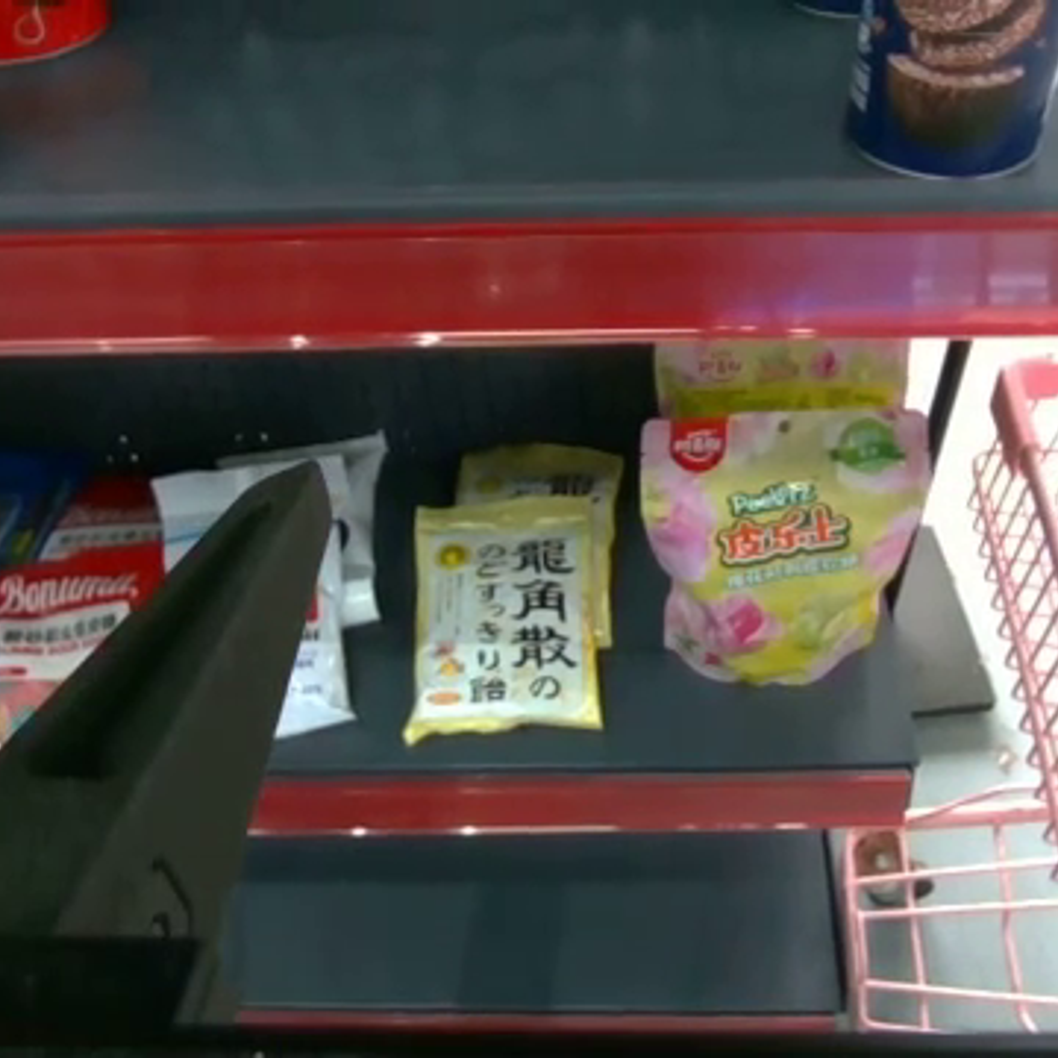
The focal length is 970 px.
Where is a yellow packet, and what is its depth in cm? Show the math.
Location: (501, 553)
Endpoints: (419, 622), (586, 614)
Size in the image = sqrt((586 - 419)**2 + (622 - 614)**2) = 167 px
True size ~ 12.0 cm
Distance = focal length * true size / size in the image = 970 * 12.0 / 167 = 69.7 cm
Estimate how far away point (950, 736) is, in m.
1.263
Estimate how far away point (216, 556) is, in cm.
10.0
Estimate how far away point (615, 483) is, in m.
0.766
